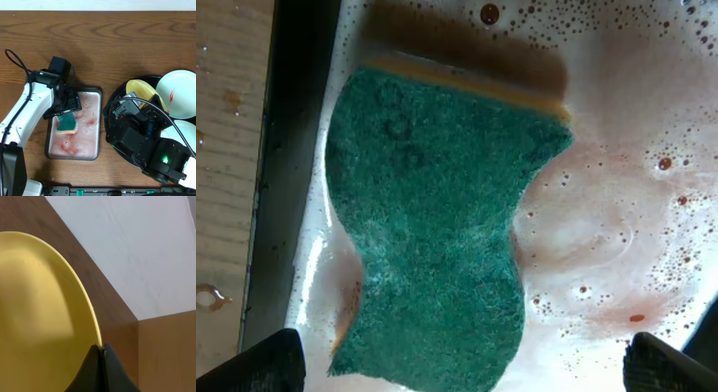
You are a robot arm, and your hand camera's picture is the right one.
lateral move to align with the sponge at (432, 235):
left by 1.0 centimeters
remaining stroke from the jaw tips to the sponge at (432, 235):
4.3 centimeters
